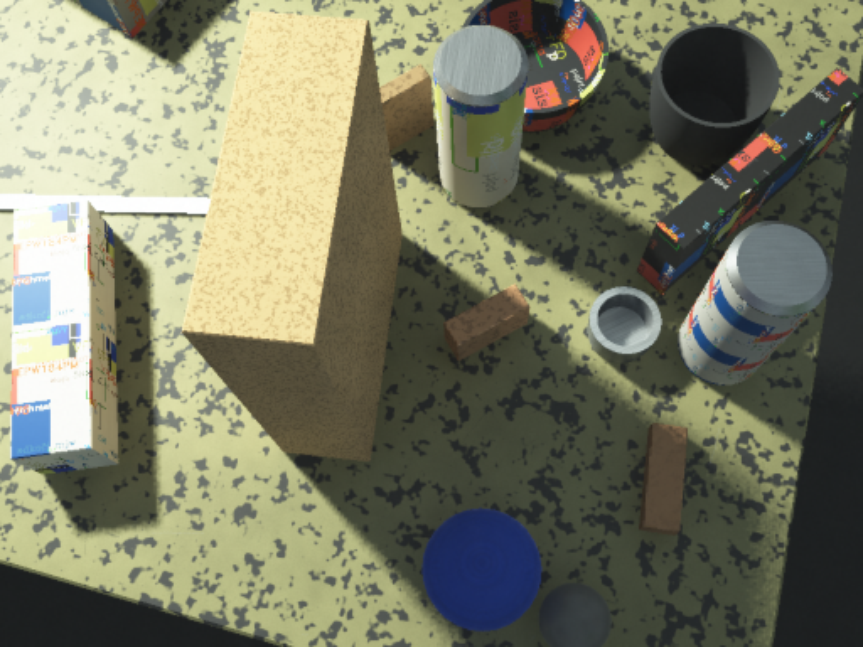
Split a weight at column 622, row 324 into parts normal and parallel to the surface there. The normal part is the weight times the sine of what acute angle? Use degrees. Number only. 90
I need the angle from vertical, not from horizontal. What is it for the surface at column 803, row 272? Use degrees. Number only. 90
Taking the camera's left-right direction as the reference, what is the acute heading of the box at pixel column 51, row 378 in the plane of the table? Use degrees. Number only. 83
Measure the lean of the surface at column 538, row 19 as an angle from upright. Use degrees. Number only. 17
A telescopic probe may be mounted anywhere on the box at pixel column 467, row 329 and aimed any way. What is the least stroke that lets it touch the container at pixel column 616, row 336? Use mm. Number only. 37
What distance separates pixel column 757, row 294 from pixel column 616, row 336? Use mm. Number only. 139
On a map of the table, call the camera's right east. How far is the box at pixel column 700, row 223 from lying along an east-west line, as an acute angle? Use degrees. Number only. 41
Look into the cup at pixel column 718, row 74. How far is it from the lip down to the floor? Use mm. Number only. 62
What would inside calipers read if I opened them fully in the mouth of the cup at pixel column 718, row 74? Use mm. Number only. 71
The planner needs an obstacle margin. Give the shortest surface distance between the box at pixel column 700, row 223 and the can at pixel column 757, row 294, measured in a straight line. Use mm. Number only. 22
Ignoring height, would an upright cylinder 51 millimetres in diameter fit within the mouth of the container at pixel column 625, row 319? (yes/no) No.
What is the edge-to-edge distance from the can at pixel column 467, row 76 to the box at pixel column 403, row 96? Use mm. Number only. 24
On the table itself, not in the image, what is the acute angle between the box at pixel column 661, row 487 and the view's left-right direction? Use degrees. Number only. 81
